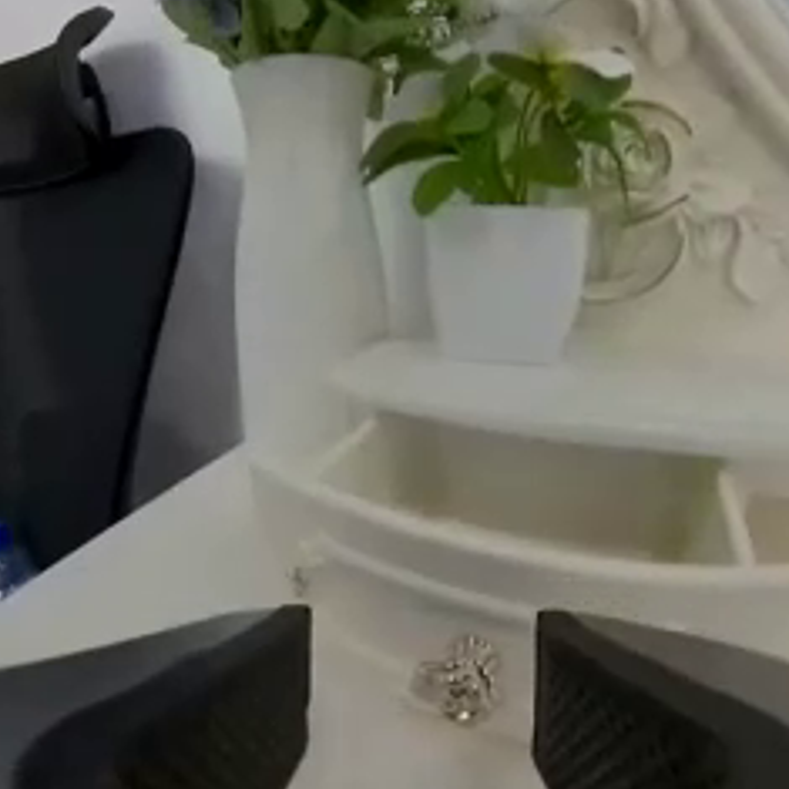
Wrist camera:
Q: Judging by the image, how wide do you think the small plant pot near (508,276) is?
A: 6.3cm.
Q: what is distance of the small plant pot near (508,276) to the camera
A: 20.1cm.
